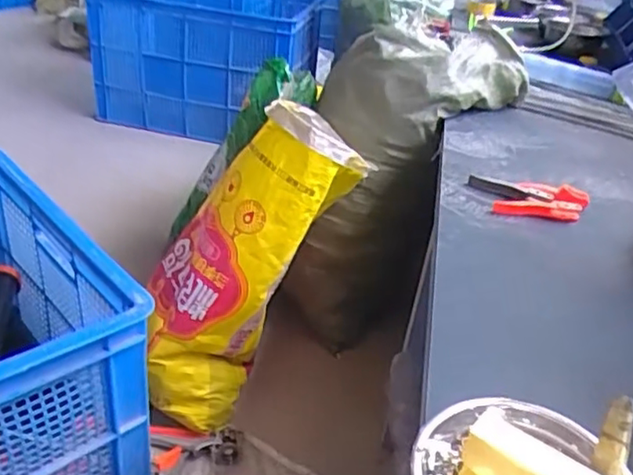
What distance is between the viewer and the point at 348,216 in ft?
4.21

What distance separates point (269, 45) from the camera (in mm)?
1730

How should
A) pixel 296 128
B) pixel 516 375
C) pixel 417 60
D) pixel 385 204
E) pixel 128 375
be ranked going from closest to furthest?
pixel 516 375 < pixel 128 375 < pixel 296 128 < pixel 417 60 < pixel 385 204

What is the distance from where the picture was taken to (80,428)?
30.43 inches

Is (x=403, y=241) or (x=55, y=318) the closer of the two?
(x=55, y=318)

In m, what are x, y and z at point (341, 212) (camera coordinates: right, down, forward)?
(0.051, -0.052, 1.276)

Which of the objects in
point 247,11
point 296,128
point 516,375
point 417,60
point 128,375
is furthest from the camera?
point 247,11

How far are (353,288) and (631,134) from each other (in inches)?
24.28

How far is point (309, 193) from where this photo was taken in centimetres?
100.0

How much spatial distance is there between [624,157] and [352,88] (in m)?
0.49

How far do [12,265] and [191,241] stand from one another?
1.002 feet

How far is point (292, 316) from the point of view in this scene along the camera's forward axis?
138.2 cm

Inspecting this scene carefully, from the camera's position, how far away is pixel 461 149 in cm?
107.2

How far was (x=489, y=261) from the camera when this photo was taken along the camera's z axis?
2.540 ft

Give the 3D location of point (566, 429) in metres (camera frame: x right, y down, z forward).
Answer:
(0.197, 0.151, 0.491)

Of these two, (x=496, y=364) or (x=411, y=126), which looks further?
(x=411, y=126)

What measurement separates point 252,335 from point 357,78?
1.682ft

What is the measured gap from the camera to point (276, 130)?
998 mm

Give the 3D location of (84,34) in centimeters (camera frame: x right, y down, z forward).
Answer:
(-89.3, -78.1, 239.5)

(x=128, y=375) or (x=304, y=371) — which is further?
(x=304, y=371)

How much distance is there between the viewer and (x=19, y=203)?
0.95 meters

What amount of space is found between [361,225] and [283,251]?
0.29m

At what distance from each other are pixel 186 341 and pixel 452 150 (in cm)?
56.3
